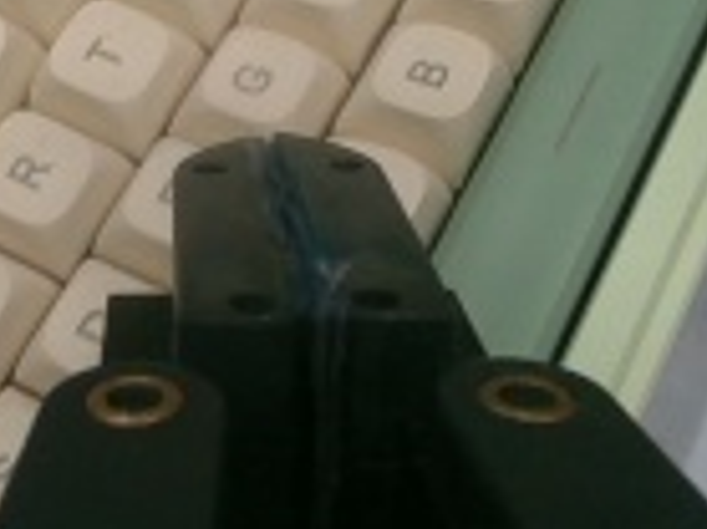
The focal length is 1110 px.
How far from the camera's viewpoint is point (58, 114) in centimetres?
13.9

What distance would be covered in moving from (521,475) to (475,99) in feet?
0.246

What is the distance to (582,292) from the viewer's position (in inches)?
5.48

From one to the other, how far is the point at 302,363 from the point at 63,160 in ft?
0.207

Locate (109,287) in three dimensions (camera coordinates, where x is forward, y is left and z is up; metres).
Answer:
(0.127, 0.029, -0.003)

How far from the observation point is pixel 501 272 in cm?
12.9

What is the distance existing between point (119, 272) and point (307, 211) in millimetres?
39

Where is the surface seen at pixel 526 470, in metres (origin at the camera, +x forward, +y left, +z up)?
(0.070, -0.011, -0.013)

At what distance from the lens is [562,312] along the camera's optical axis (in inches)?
5.13

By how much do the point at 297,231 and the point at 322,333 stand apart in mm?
14

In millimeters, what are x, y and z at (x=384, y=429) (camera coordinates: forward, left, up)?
(83, -2, -12)

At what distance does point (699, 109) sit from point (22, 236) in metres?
0.086

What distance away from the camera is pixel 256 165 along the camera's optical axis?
10.8cm

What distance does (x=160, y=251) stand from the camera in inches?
5.04

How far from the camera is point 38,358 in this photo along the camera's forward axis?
4.85 inches

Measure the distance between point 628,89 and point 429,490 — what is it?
0.075 meters

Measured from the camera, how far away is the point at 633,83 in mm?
139

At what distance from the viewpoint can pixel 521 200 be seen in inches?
5.24
